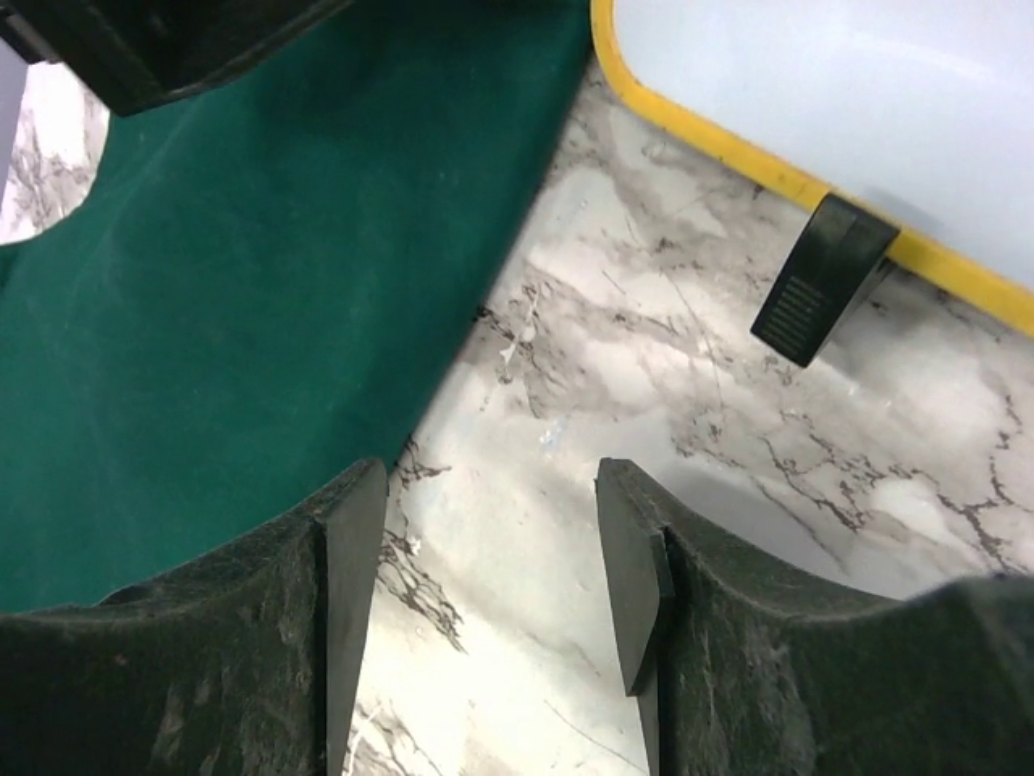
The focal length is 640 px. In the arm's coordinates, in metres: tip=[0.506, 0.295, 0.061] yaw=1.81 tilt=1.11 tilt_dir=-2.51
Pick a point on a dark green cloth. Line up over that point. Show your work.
Dark green cloth: pixel (243, 324)
Going straight down, the gripper lands at: (575, 465)
Error right in the image ≈ -0.091 m
Error up in the image ≈ 0.045 m
Image right, in the arm's axes = (cos(yaw), sin(yaw)) = (cos(1.81), sin(1.81)) = (-0.237, 0.972)
Image up, in the arm's axes = (-sin(yaw), cos(yaw)) = (-0.972, -0.237)
Move = error right * image right + error up * image up = -0.091 * (-0.237, 0.972) + 0.045 * (-0.972, -0.237) = (-0.022, -0.099) m
Goal = tip + move = (0.506, 0.295) + (-0.022, -0.099) = (0.484, 0.196) m
Distance to move = sqrt((-0.022)^2 + (-0.099)^2) = 0.101 m
Lined up before moving (within 0.02 m)? 0.101 >= 0.02, so no
